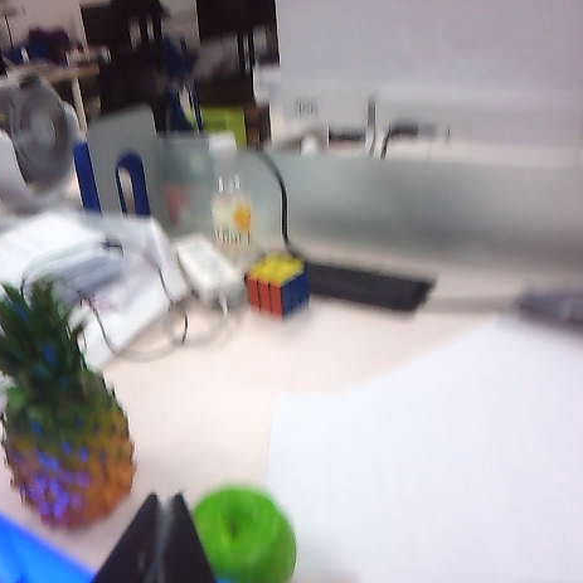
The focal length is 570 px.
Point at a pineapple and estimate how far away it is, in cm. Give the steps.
Pixel: (64, 452)
Edges: (35, 278), (82, 525)
Span in pixels = sqrt((82 - 35)**2 + (525 - 278)**2) = 251 px
Actual span ~ 20.7 cm
Depth = focal length * actual span / span in pixels = 570 * 20.7 / 251 = 47.0 cm
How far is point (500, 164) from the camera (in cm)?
70.8
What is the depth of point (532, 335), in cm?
63.8
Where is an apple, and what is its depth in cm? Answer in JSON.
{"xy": [244, 535], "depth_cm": 37.5}
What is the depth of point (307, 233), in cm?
92.2
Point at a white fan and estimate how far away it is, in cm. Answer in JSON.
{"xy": [14, 137], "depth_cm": 99.8}
